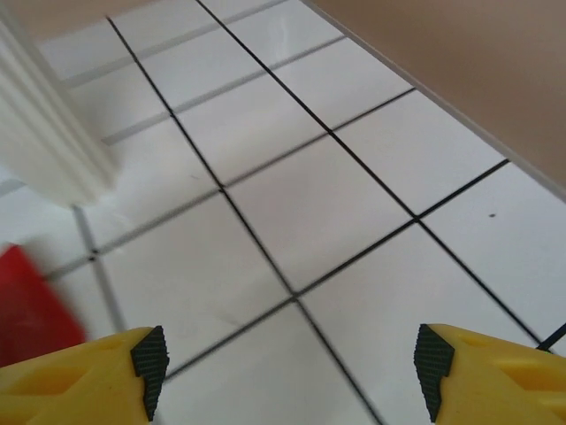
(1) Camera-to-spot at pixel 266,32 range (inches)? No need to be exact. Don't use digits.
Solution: Fifteen inches
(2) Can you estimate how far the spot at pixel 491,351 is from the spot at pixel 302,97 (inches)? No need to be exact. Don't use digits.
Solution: Eleven inches
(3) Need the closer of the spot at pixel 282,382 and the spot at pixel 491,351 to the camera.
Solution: The spot at pixel 491,351
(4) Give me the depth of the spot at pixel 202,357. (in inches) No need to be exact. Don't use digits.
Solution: Eight inches
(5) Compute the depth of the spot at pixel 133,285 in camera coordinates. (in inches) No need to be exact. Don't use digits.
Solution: Nine inches
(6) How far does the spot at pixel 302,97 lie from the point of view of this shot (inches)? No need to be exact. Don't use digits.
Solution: Twelve inches
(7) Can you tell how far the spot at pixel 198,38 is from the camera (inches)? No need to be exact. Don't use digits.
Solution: Fifteen inches
